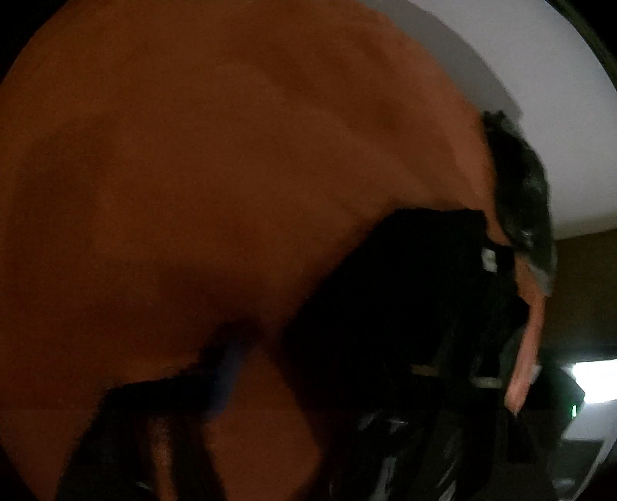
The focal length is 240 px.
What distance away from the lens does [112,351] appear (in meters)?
0.099

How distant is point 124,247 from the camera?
110 millimetres

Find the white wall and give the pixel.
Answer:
[540, 77]

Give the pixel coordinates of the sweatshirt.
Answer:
(405,308)
